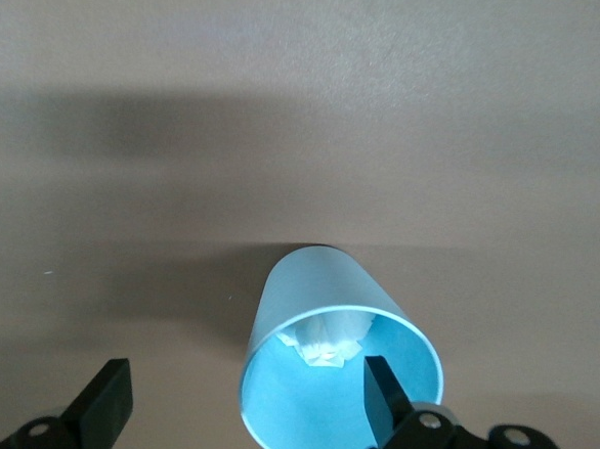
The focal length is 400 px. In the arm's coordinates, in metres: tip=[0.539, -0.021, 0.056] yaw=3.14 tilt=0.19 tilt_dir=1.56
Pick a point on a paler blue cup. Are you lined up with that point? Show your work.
Paler blue cup: pixel (303, 410)
Going straight down, the gripper lands at: (248, 362)
Gap right in the picture ≈ 0.024 m
Gap up in the picture ≈ -0.034 m
Picture right, in the arm's axes = (cos(yaw), sin(yaw)) = (cos(3.14), sin(3.14)) = (-1.000, 0.002)
Picture up, in the arm's axes = (-sin(yaw), cos(yaw)) = (-0.002, -1.000)
Move = gap right × picture right + gap up × picture up = 0.024 × (-1.000, 0.002) + (-0.034) × (-0.002, -1.000) = (-0.024, 0.034) m
New position = tip + move = (0.539, -0.021) + (-0.024, 0.034) = (0.515, 0.013) m
Distance to move = √((-0.024)² + 0.034²) = 0.042 m
Lined up (within 0.02 m)? 0.042 ≥ 0.02, so no
